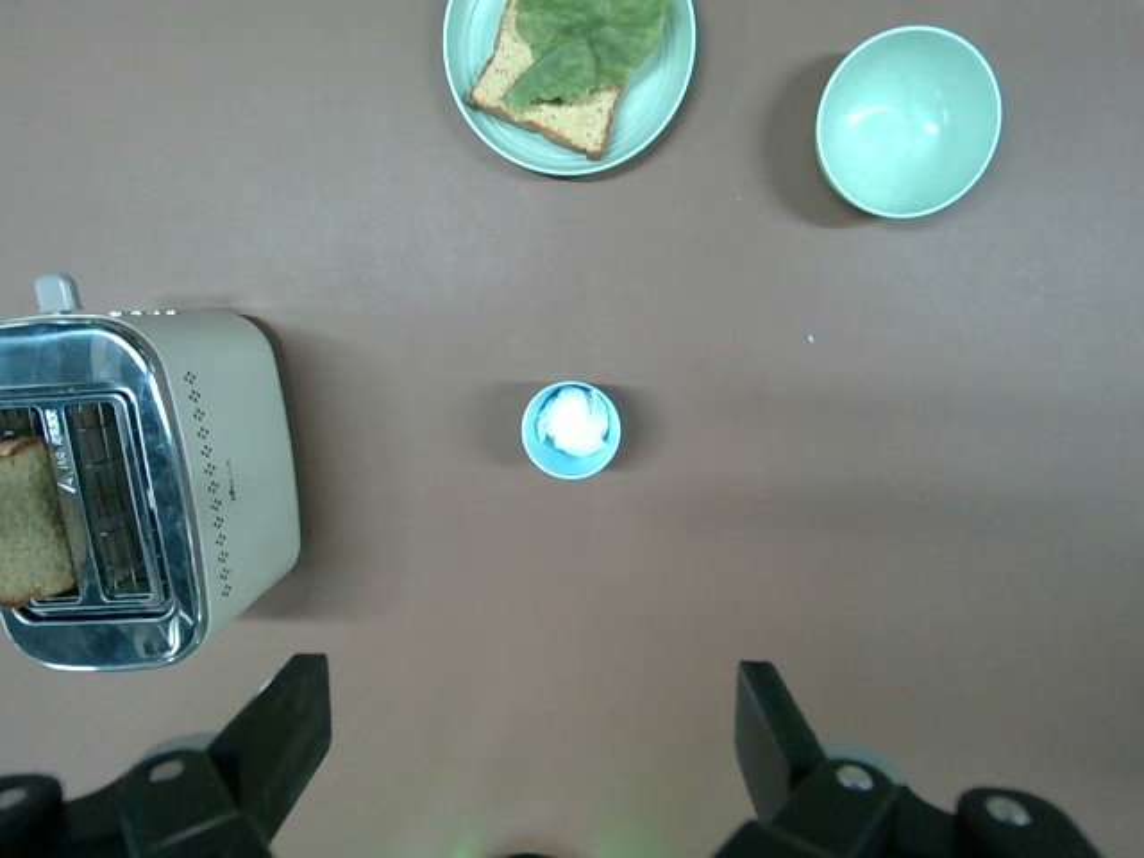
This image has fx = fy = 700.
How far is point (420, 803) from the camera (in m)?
0.700
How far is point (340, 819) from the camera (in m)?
0.708
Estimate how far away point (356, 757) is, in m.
0.694
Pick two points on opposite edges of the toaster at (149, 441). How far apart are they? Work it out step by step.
Actual size ≈ 25.7 cm
Edge pixels: (148, 312), (151, 666)
Size in pixels = √((151 − 148)² + (666 − 312)²) = 354 px
